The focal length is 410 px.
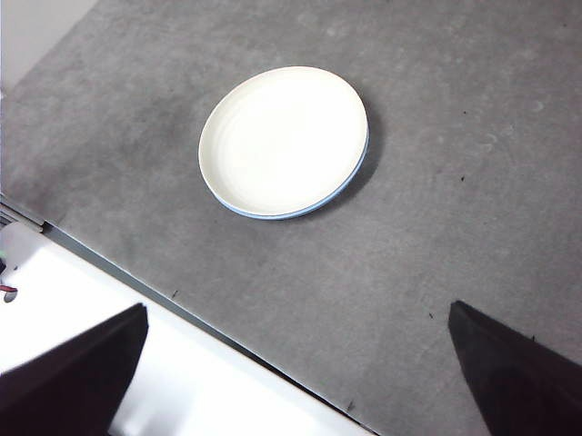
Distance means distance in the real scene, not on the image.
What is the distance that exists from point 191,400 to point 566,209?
0.395 meters

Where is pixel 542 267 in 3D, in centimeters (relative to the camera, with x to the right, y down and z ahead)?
(21.6, 4.5, 36.5)

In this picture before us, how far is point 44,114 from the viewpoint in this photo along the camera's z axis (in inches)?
26.49

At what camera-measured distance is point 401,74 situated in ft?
1.681

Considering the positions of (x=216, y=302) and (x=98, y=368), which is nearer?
(x=98, y=368)

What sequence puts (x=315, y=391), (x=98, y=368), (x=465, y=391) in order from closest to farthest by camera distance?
(x=98, y=368) → (x=465, y=391) → (x=315, y=391)

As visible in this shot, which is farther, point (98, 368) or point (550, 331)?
point (550, 331)

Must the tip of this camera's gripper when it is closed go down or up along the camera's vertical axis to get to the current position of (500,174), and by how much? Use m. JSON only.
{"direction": "up", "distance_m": 0.072}

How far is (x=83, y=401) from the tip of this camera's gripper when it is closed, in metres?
0.059

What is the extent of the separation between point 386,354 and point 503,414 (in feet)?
0.926

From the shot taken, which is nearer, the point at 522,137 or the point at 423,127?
the point at 522,137

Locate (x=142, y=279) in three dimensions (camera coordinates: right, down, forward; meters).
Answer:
(-0.179, 0.072, 0.473)

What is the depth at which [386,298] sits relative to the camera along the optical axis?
38.8 cm

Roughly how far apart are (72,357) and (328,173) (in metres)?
0.390

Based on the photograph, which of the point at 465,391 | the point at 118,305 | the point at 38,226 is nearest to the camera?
the point at 465,391

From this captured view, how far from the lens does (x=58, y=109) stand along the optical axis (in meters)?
0.669

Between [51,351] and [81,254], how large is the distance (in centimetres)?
48.1

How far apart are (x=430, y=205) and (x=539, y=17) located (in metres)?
0.287

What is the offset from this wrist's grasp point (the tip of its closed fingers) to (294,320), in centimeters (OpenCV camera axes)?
(-0.5, 7.2, 27.9)

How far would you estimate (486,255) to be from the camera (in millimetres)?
382

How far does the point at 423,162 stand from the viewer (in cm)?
44.4

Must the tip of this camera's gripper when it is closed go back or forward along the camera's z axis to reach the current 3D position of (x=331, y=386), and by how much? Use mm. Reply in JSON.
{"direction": "forward", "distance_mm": 242}

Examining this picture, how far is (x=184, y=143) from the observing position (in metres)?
0.560

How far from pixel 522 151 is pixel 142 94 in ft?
1.731

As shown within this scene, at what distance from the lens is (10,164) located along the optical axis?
24.99 inches

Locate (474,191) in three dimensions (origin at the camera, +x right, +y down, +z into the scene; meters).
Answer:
(0.177, -0.026, 0.414)

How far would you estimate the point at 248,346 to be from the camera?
1.318 ft
